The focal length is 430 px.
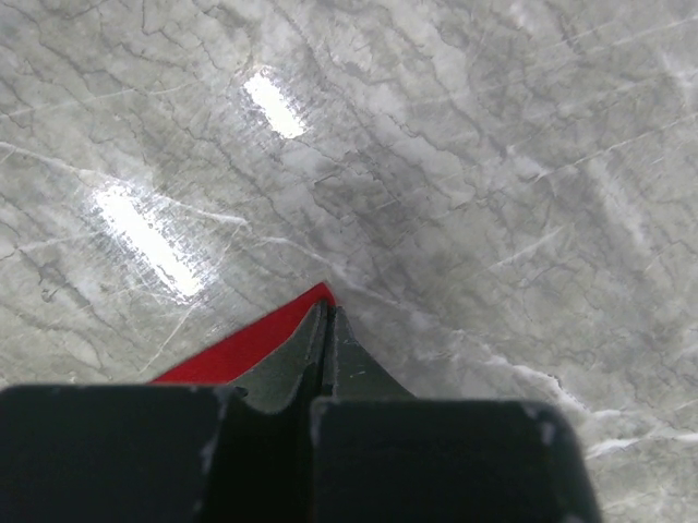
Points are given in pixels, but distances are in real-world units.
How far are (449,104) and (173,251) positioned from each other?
0.11 meters

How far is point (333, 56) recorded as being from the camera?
0.14 meters

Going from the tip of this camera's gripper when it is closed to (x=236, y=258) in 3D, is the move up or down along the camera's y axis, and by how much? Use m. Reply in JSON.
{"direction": "up", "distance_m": 0.020}

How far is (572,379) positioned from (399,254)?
88 millimetres

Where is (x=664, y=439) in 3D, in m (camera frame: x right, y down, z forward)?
(0.133, 0.074, 0.177)

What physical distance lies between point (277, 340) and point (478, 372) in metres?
0.08

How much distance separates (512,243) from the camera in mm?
153

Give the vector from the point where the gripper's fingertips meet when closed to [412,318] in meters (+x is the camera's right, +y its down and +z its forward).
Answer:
(0.030, 0.002, 0.008)

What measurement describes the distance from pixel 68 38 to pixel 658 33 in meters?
0.19

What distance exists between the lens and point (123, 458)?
31 mm

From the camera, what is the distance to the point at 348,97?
0.454 ft

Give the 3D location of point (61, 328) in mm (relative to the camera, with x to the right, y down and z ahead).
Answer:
(-102, 23, 150)

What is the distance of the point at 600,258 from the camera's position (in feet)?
0.51

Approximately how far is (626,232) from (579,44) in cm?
6.8

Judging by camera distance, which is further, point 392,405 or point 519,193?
point 519,193

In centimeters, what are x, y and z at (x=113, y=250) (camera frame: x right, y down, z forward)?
(-8.0, -0.5, 14.5)

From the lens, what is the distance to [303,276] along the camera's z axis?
0.497ft

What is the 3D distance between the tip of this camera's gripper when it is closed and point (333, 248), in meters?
0.02

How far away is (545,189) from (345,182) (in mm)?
71

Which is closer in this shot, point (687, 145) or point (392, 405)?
point (392, 405)

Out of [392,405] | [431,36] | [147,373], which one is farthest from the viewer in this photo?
[147,373]

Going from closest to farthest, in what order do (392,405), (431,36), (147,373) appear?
(392,405)
(431,36)
(147,373)

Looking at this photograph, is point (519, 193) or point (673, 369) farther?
point (673, 369)

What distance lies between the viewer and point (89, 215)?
0.14 m

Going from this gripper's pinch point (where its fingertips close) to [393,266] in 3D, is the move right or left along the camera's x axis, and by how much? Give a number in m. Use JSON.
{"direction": "right", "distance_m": 0.022}

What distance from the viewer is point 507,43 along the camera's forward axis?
0.14 meters

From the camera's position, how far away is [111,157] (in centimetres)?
13.8
